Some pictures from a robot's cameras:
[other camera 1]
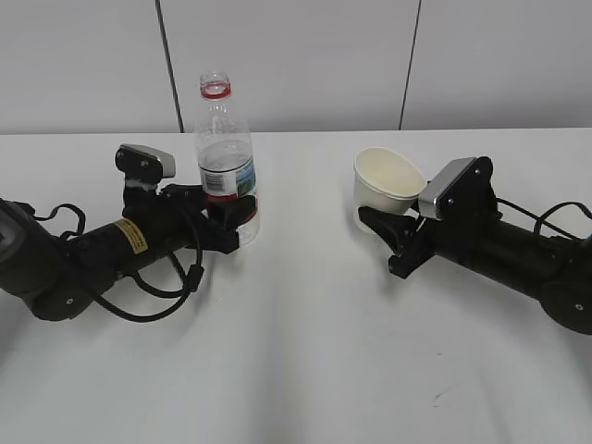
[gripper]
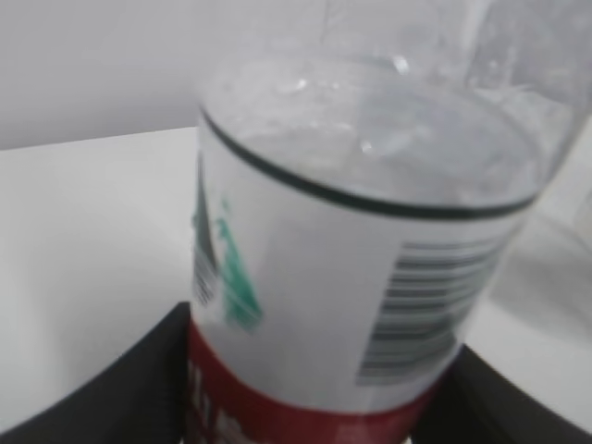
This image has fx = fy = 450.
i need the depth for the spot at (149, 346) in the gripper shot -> 9.2 cm.
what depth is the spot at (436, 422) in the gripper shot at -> 9.5 cm.
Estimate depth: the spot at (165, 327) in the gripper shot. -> 10.1 cm.
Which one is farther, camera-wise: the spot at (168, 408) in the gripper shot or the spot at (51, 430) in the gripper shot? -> The spot at (168, 408) in the gripper shot.
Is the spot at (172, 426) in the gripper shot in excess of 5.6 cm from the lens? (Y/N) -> Y.
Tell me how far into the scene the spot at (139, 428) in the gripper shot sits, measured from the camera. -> 7.7 cm.
